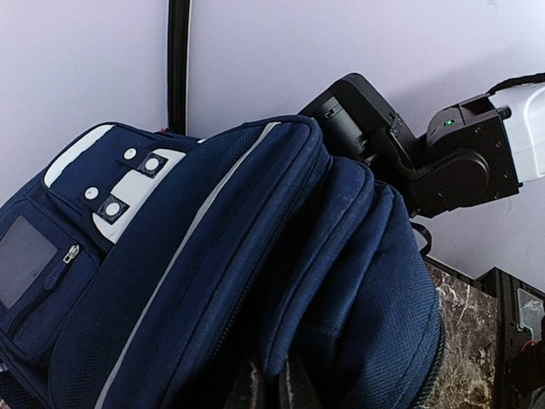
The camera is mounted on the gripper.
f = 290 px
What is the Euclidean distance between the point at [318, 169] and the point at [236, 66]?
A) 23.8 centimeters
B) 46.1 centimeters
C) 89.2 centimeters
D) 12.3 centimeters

B)

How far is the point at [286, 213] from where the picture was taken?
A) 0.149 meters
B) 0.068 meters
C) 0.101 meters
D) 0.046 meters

C)

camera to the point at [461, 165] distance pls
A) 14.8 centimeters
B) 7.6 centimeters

A)

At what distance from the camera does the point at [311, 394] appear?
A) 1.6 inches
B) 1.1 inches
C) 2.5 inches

C)

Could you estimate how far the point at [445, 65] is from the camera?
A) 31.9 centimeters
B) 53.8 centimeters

A)

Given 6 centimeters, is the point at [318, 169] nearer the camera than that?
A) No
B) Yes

A)

